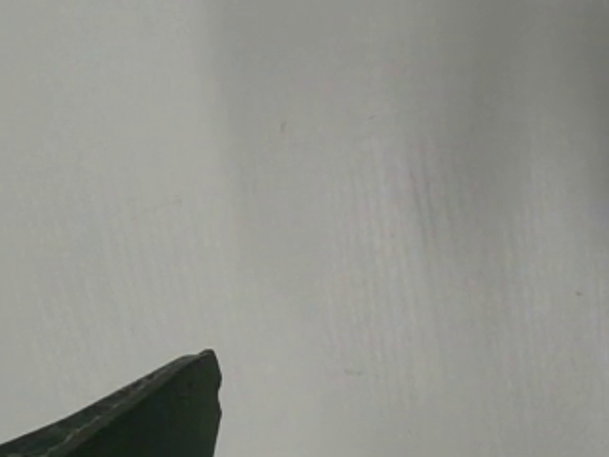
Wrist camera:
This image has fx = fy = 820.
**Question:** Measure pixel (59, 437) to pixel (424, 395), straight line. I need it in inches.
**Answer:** They're about 5.5 inches apart.

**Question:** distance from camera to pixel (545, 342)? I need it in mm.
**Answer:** Its depth is about 208 millimeters.

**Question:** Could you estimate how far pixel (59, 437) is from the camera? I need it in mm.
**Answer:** I'd say 110 millimeters.

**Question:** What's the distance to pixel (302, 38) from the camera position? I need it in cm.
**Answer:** Estimated at 22.0 centimeters.

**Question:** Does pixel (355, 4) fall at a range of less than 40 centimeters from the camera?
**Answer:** yes

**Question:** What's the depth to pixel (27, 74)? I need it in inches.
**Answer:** Roughly 10.7 inches.

